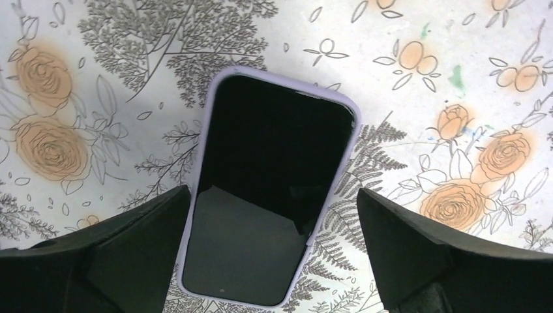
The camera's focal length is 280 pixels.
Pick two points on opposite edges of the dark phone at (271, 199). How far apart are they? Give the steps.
Physical size ≈ 7.0 cm
Endpoints: (200, 178), (318, 213)
Size in pixels = √((318 - 200)² + (213 - 178)²) = 123 px
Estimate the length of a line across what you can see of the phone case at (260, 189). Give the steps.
Physical size ≈ 7.9 cm
Endpoints: (193, 175), (328, 205)
Size in pixels = √((328 - 193)² + (205 - 175)²) = 138 px
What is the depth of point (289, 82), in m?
0.14
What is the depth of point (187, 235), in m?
0.17
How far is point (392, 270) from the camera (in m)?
0.11
